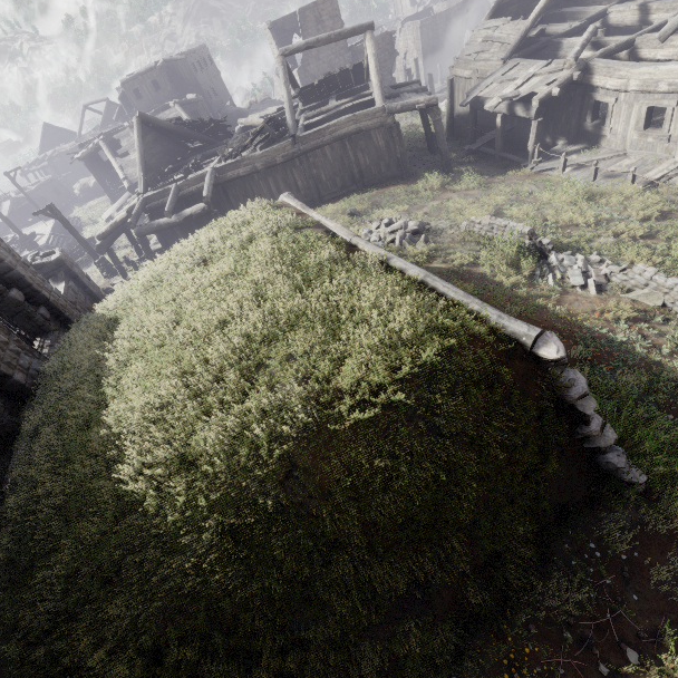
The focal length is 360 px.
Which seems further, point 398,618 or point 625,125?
point 625,125

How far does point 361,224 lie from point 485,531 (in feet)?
43.8

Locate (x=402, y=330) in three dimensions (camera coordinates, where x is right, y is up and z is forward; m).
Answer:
(0.77, 0.10, 4.37)

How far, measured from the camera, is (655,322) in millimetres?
7992

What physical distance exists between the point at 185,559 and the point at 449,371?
3.36 meters

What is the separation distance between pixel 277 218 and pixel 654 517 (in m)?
8.27

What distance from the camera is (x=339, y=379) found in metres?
4.04

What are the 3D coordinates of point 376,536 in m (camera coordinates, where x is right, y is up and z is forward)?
(0.40, -2.13, 3.81)

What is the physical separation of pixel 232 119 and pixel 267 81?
44069 millimetres

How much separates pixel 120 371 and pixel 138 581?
2.98m

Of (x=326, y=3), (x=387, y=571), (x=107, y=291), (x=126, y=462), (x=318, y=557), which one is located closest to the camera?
(x=318, y=557)

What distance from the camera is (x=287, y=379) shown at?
4364 millimetres

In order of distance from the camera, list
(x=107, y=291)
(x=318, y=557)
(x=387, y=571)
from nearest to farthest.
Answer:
(x=318, y=557) → (x=387, y=571) → (x=107, y=291)

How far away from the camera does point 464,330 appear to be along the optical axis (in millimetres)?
4317

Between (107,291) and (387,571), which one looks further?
(107,291)

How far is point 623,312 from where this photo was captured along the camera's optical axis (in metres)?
8.15

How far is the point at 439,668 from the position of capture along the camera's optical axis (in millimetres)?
3925

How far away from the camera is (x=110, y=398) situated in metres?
5.13

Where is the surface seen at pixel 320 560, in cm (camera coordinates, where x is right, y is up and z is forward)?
(-19, -230, 367)

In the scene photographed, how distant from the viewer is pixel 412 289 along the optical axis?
503 cm

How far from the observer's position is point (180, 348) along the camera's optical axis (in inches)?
212

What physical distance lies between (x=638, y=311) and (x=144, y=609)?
10.6 metres

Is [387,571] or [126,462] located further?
[126,462]
